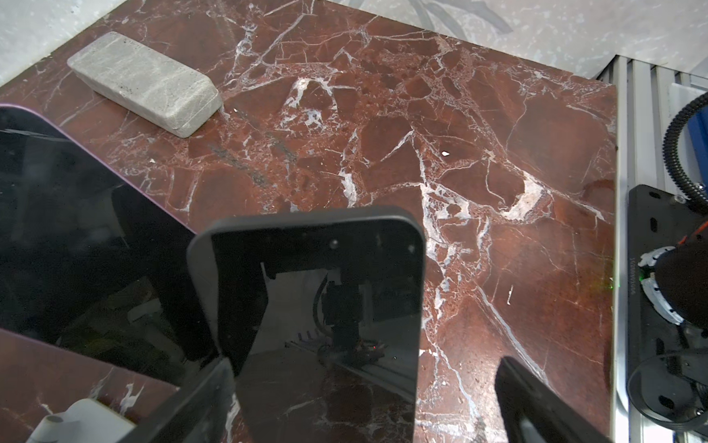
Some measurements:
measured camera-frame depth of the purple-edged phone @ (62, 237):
4.8 inches
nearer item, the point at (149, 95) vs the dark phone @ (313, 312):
the dark phone @ (313, 312)
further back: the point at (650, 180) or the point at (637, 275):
the point at (650, 180)
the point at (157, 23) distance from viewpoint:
15.8 inches
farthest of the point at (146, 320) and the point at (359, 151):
the point at (359, 151)
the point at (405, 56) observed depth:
14.6 inches
